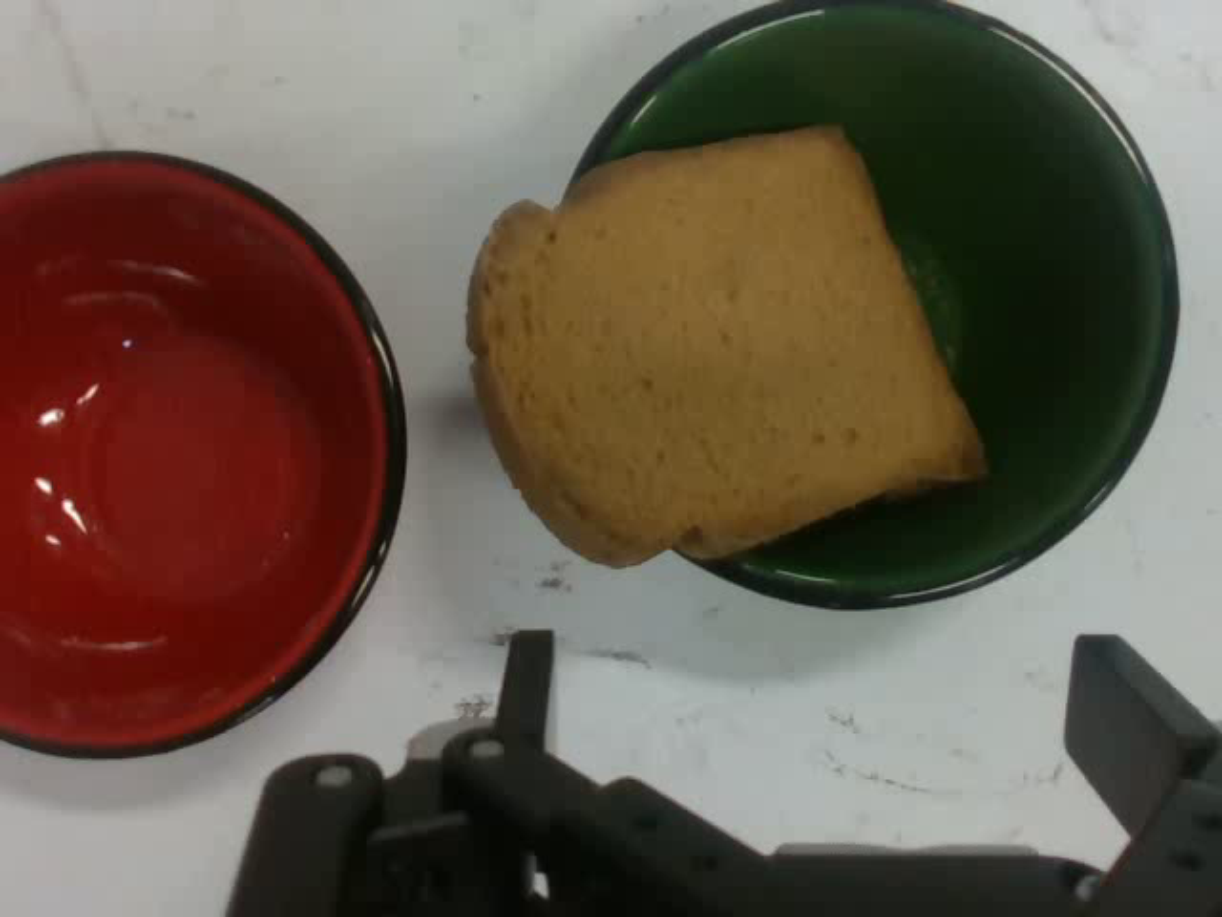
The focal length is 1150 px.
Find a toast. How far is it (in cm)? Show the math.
Position in the image: (707, 354)
Endpoints: (646, 153), (768, 542)
Size in pixels = √((768 - 646)² + (542 - 153)²) = 408 px
True size ≈ 9.8 cm
Distance from the camera = focal length × true size / size in pixels = 1150 × 9.8 / 408 = 27.6 cm
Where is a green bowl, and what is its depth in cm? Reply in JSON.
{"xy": [1041, 268], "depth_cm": 31.2}
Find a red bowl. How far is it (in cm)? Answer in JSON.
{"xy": [172, 449], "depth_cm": 34.9}
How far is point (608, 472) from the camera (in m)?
0.262
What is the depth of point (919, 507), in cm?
30.8
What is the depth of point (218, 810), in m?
0.352
